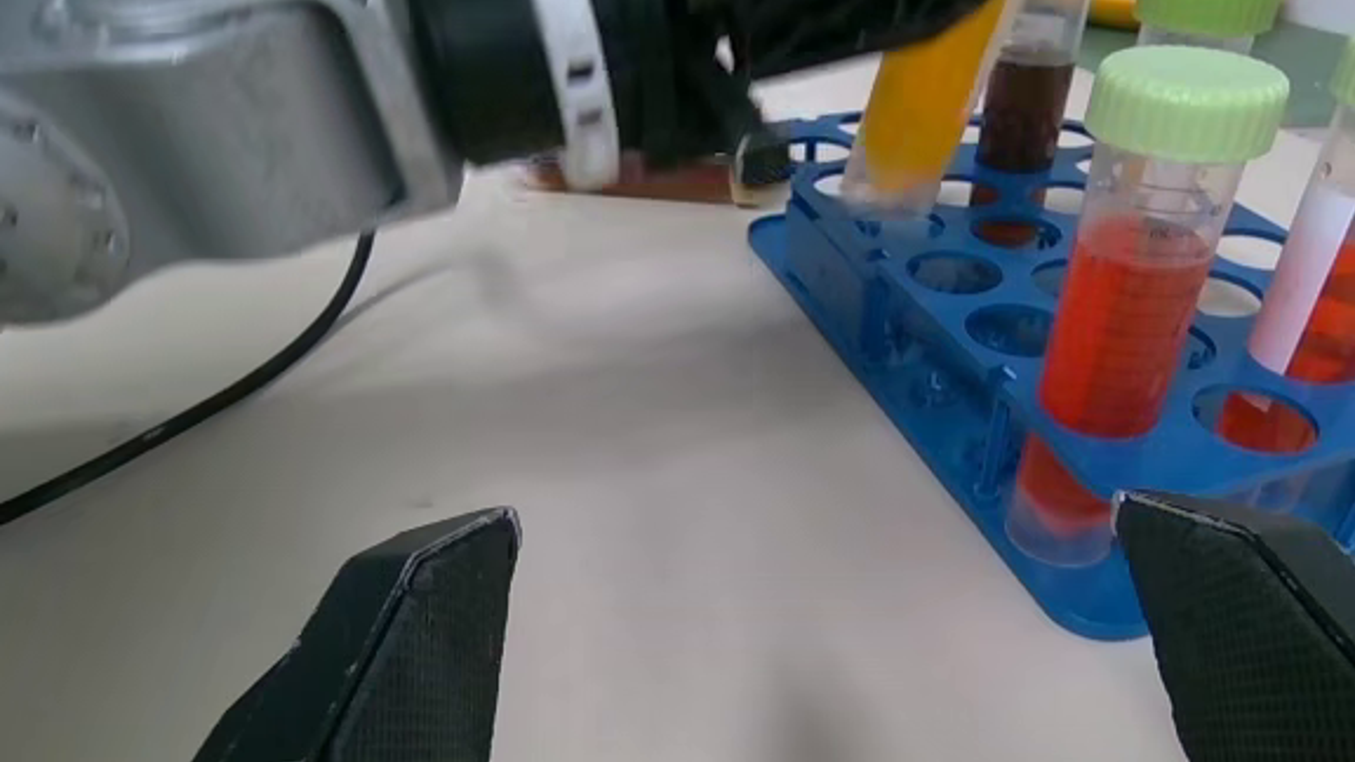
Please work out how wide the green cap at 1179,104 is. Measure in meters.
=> The green cap at 1179,104 has a width of 0.032 m.
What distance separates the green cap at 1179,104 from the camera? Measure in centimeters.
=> The green cap at 1179,104 has a depth from the camera of 15.9 cm.
